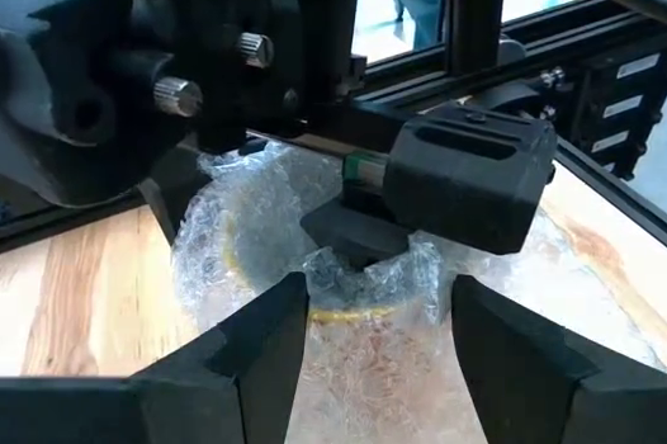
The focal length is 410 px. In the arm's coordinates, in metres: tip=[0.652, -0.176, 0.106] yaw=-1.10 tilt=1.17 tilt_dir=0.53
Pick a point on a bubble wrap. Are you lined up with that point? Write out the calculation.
Bubble wrap: pixel (279, 182)
Where the gripper would land if it went straight down: (383, 295)
Gap right in the picture ≈ -0.033 m
Gap up in the picture ≈ 0.048 m
Picture right, in the arm's axes = (cos(yaw), sin(yaw)) = (cos(-1.10), sin(-1.10)) = (0.454, -0.891)
Picture up, in the arm's axes = (-sin(yaw), cos(yaw)) = (0.891, 0.454)
Move = gap right × picture right + gap up × picture up = -0.033 × (0.454, -0.891) + 0.048 × (0.891, 0.454) = (0.028, 0.051) m
New position = tip + move = (0.652, -0.176) + (0.028, 0.051) = (0.680, -0.125) m
Distance to move = √(0.028² + 0.051²) = 0.058 m
Lined up (within 0.02 m)? 0.058 ≥ 0.02, so no
